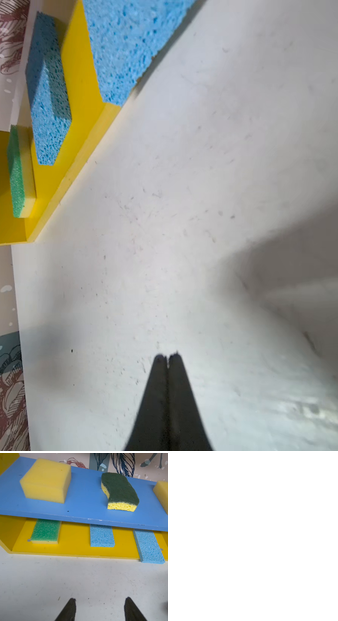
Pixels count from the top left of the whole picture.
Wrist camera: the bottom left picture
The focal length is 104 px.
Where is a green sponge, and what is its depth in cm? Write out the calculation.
Position in the image: (46, 530)
Edge pixels: (33, 530), (59, 533)
Size in pixels = sqrt((59 - 33)^2 + (533 - 530)^2) = 26 px
True size: about 7.0 cm
Depth = focal length * true size / size in pixels = 104 * 7.0 / 26 = 28.0 cm
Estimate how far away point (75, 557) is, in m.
0.30
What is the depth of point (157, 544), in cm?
35.3
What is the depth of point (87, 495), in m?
0.23
